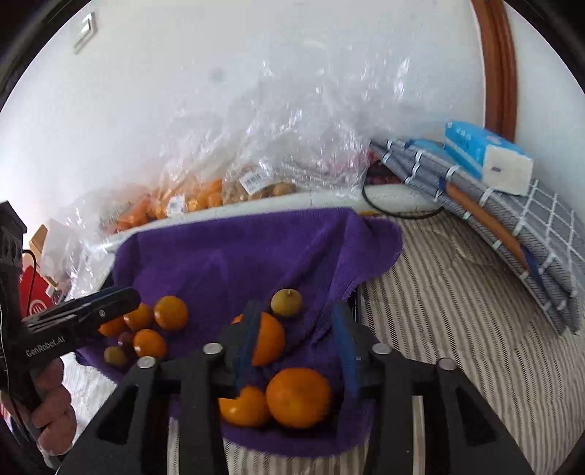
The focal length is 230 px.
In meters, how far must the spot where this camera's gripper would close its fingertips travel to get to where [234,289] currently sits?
0.100

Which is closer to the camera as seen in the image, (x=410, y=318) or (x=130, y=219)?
(x=410, y=318)

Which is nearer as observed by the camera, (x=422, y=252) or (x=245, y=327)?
(x=245, y=327)

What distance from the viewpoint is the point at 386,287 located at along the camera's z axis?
0.186 meters

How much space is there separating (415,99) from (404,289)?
1.099 feet

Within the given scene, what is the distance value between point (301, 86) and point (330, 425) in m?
0.329

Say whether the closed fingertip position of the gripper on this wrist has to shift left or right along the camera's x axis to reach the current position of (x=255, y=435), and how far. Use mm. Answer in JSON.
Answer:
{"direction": "left", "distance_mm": 24}

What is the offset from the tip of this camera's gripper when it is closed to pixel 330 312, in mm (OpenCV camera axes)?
(24, 11, 30)

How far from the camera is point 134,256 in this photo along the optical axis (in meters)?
0.278

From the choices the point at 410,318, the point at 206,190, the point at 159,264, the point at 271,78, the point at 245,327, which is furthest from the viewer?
the point at 206,190

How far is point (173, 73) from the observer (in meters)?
0.264

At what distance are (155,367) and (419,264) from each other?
21.6cm

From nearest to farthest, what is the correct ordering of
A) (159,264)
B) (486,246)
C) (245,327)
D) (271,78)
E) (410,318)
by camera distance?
(245,327)
(410,318)
(486,246)
(271,78)
(159,264)

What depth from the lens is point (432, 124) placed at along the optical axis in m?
0.293

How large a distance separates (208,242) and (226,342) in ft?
0.677

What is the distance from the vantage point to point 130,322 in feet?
0.592

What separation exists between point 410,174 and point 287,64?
0.639 feet

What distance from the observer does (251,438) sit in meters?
0.090

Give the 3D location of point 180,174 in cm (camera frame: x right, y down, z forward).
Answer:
(-21.8, -13.9, 36.7)

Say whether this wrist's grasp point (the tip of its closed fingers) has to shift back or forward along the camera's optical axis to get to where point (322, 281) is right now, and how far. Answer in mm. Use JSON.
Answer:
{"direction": "forward", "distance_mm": 63}

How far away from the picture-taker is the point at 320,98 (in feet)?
0.711

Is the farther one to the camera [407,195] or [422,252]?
[407,195]

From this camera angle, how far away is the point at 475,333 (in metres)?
0.129

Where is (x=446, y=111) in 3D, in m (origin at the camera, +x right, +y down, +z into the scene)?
(0.286, -0.260, 0.296)

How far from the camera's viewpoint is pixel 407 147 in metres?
0.212

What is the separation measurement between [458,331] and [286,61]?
0.321 m

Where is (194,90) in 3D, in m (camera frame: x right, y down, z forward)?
(-0.178, -0.275, 0.293)
